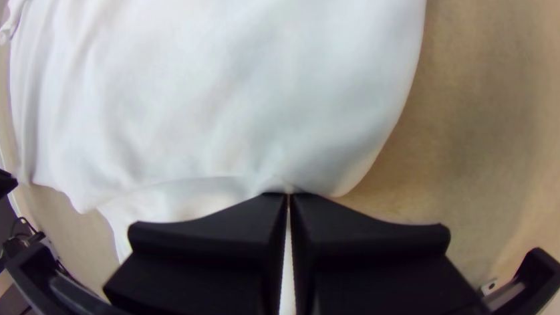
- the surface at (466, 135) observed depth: 8.9 cm
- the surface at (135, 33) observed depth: 9.8 cm
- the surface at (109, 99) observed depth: 11.6 cm
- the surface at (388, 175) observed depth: 10.3 cm
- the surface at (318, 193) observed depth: 10.4 cm
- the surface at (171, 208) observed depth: 13.3 cm
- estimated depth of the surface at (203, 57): 9.7 cm
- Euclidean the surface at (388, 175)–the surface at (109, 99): 17.1 cm
